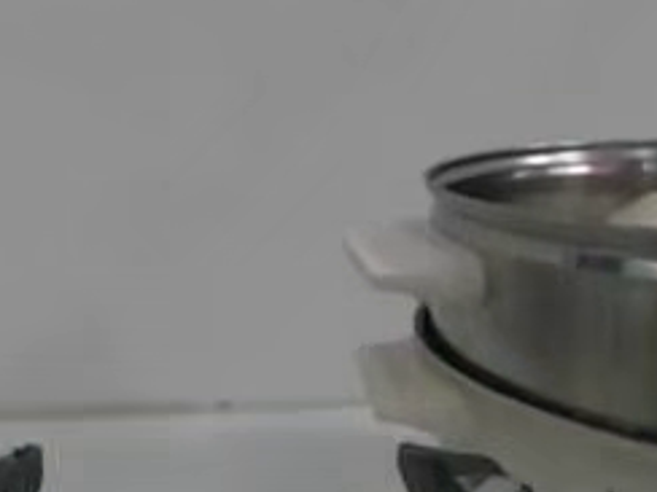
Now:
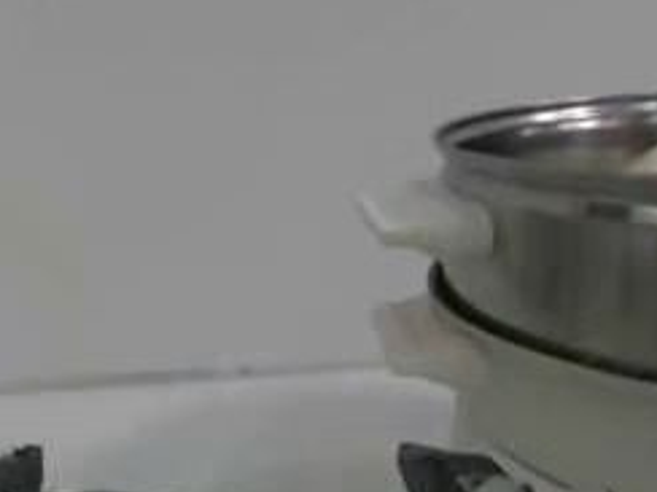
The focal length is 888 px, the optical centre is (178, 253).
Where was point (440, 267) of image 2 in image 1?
[427, 312]
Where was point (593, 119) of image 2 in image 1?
[585, 164]
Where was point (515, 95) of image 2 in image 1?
[506, 136]
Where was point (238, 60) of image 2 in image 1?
[228, 90]
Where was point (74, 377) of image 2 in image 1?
[50, 405]
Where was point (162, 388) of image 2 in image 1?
[140, 420]
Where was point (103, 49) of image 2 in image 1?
[93, 74]
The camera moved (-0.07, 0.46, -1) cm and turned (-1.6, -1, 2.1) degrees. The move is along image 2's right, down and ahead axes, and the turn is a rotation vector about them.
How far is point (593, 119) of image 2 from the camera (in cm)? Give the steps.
Same point in image 1: (585, 164)
Lens distortion: small
Without the rotation = (585, 164) rotated by (1.6, 1, -2.1) degrees = (601, 123)
Disparity in x = 601 - 593 = 8 px, too small to triangulate
Depth by eye ≈ 49.1 cm
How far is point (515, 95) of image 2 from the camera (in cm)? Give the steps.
Same point in image 1: (506, 136)
Lens distortion: small
Without the rotation = (506, 136) rotated by (1.6, 1, -2.1) degrees = (520, 97)
Disparity in x = 520 - 515 = 5 px, too small to triangulate
Depth by eye ≈ 67.0 cm
